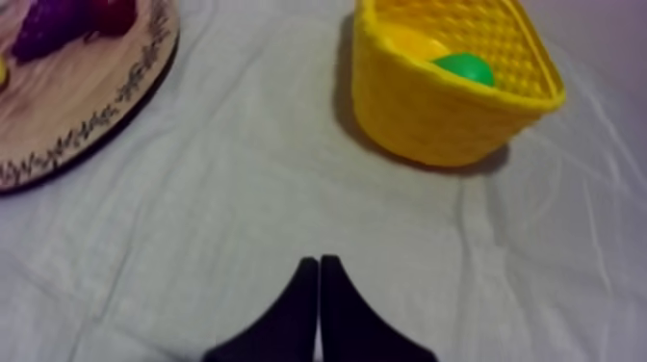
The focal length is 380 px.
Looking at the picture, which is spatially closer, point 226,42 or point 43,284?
point 43,284

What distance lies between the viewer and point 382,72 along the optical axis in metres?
0.23

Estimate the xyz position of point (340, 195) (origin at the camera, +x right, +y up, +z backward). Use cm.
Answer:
(0.4, -1.0, -27.6)

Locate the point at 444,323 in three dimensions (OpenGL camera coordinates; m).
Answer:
(0.078, -0.100, -0.244)

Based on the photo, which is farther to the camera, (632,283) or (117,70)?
(632,283)

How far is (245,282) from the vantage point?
0.23 meters

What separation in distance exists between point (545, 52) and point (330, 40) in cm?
21.2

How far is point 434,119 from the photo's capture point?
0.25 metres

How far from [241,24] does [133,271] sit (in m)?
0.26

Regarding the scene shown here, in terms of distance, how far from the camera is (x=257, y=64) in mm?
324

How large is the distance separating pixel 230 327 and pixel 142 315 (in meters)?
0.06

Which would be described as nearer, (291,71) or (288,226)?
(288,226)

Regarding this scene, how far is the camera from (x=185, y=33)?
1.061 feet

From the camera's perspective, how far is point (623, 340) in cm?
27.0

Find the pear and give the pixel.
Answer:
(464,68)

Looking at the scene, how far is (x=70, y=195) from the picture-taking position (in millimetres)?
221

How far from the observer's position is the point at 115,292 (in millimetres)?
201

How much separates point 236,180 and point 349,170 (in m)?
0.09
